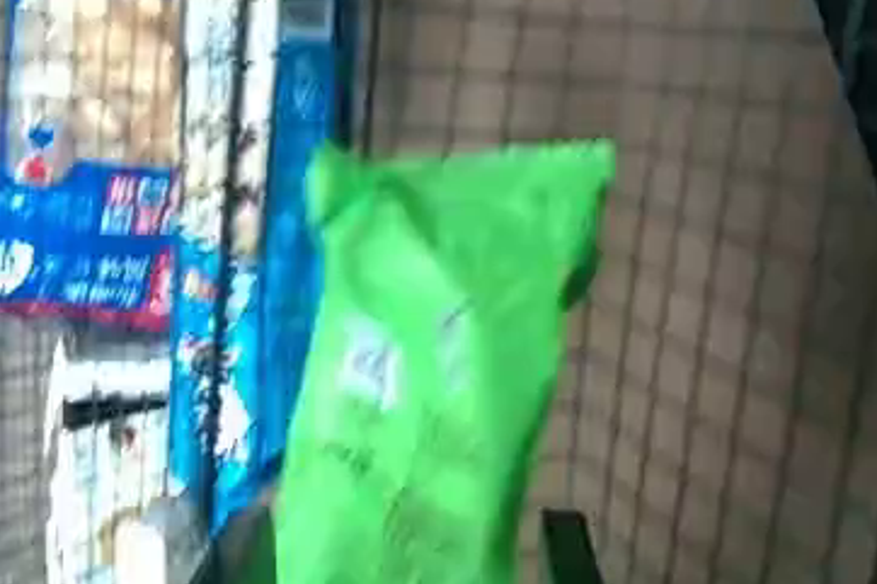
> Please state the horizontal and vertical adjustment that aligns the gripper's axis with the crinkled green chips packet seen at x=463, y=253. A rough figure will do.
Shift it 1 cm right and 4 cm up.
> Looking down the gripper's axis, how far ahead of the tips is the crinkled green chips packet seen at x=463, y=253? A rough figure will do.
I'd say 5 cm.
